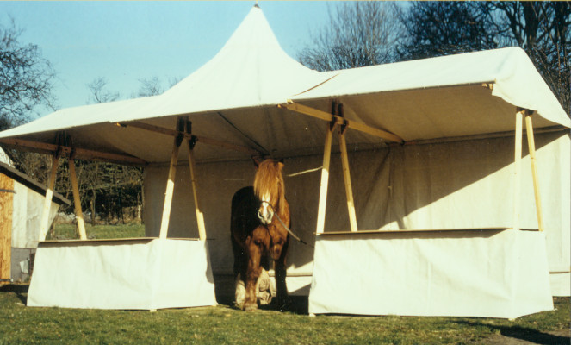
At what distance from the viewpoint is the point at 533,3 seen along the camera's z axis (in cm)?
1772

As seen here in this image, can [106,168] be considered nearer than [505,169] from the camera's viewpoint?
No

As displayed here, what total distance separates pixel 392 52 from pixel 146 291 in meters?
17.2

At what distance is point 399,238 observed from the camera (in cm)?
680

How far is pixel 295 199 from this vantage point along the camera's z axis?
10.2 m

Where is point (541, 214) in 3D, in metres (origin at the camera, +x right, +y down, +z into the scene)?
(2.90, 0.47, 7.16)

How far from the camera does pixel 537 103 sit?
22.7ft

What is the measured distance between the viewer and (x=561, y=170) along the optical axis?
323 inches

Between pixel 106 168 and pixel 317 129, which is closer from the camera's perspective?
pixel 317 129

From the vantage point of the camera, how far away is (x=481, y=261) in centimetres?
630

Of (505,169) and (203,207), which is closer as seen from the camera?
(505,169)

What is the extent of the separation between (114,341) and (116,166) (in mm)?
20959

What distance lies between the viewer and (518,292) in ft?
20.4

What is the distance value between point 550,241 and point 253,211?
3.92 meters

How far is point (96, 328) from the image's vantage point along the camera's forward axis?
6242 millimetres

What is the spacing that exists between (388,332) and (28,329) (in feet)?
11.5

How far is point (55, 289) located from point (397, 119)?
515 centimetres

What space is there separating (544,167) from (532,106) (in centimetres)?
192

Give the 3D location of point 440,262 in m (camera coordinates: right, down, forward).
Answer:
(1.60, 0.93, 6.52)

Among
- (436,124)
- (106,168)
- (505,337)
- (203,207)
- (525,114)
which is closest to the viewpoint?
(505,337)

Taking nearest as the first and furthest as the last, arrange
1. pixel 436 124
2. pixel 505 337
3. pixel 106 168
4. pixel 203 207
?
pixel 505 337 → pixel 436 124 → pixel 203 207 → pixel 106 168

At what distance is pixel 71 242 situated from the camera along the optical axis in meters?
8.62

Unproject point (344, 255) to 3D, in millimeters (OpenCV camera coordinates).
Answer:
(666, 931, 7074)
